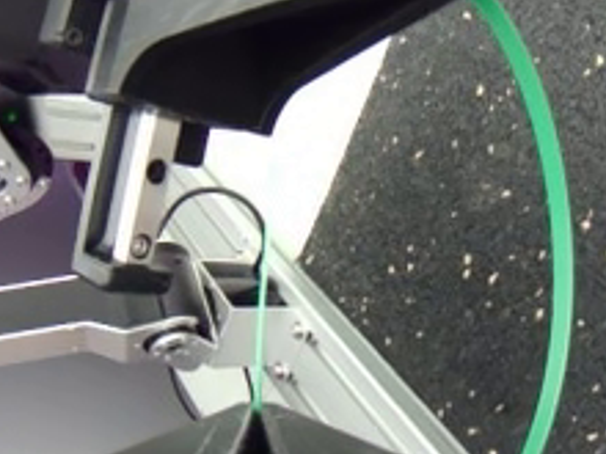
### Which of point (34, 452) or point (475, 433) is the shorter distance from the camera? Answer in a sentence.
Point (475, 433) is the nearer one.

### From this vantage point, how far off is point (202, 81)? Roughly is fine. Tell me briefly.
Looks like 147 millimeters.

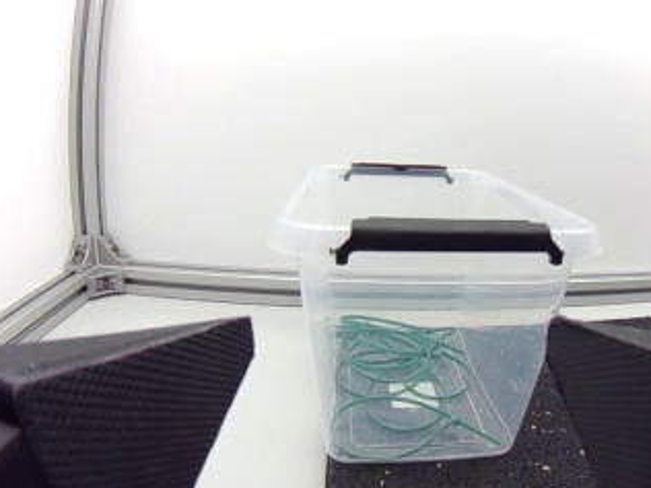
### Which of point (293, 458) or point (260, 17) is the shorter distance from the camera? Answer in a sentence.
Point (293, 458) is the nearer one.

### From this vantage point, how far off is point (437, 27)? Roughly is fine. Tell me briefly.
Looks like 550 millimeters.

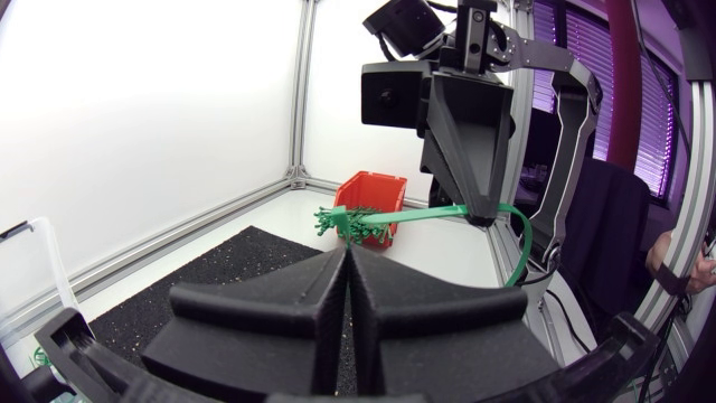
### Which of point (511, 35) or point (555, 234) is the shorter distance from the camera? Answer in a sentence.
Point (511, 35) is the nearer one.

### From this vantage point, how far off is point (223, 13)? Roughly is fine. Tell me briefly.
Looks like 472 millimeters.

